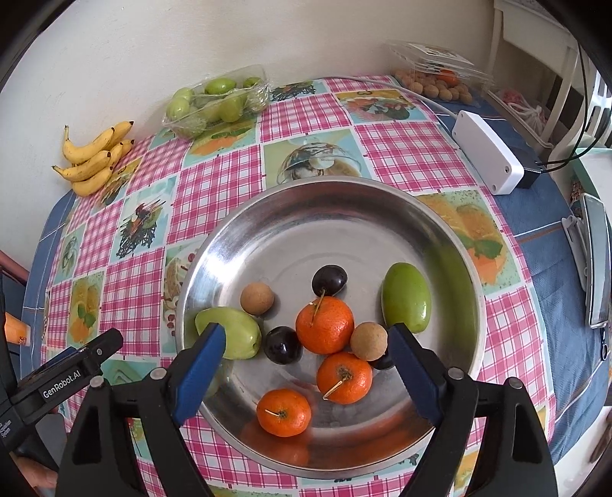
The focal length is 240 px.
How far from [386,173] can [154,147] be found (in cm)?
42.8

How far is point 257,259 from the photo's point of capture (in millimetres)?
210

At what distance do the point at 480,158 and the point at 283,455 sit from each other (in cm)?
35.4

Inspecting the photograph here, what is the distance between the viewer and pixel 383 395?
0.149 metres

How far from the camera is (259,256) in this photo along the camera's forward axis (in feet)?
0.693

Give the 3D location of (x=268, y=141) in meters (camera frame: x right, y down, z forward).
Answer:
(-0.048, -0.160, 0.279)

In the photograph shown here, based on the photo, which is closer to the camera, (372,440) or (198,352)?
(198,352)

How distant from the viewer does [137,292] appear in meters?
0.222

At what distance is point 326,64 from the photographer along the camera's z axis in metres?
0.329

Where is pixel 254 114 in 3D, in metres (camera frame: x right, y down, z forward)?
(-0.081, -0.237, 0.315)

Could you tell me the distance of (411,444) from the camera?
10.6cm

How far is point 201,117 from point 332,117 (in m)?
0.201

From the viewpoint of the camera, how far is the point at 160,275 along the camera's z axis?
0.224 m

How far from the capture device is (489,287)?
0.539ft

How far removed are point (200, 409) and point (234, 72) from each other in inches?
19.84

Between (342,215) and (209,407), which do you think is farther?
(342,215)

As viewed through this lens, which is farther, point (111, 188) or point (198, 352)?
point (111, 188)
